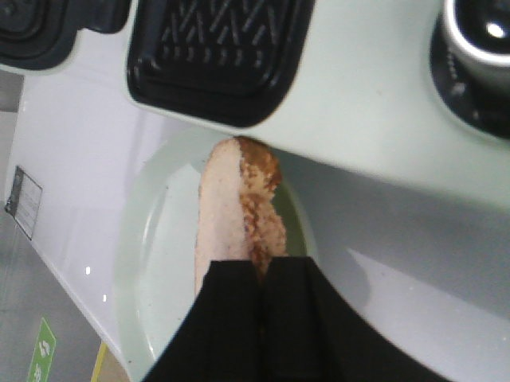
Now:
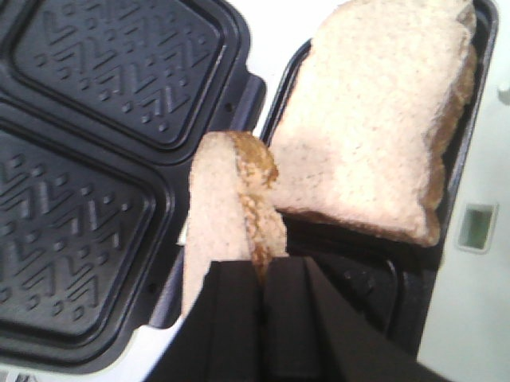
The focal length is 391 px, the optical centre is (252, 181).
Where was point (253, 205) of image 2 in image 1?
moved
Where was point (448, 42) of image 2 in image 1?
out of view
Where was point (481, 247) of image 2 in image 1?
out of view
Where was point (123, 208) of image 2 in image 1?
out of view
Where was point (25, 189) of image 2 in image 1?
out of view
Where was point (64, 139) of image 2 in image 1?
out of view
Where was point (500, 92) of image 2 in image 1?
out of view
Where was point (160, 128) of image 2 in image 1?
out of view
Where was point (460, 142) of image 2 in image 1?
out of view
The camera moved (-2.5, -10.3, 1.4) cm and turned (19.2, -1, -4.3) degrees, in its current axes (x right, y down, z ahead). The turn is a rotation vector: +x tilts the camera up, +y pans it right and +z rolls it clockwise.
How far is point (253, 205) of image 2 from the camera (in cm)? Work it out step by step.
Same point in image 1: it moved, so can't triangulate
Estimated depth ≈ 13.0 cm
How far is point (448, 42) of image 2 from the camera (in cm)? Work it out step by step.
Same point in image 1: out of view, so can't triangulate
Estimated depth ≈ 16.9 cm
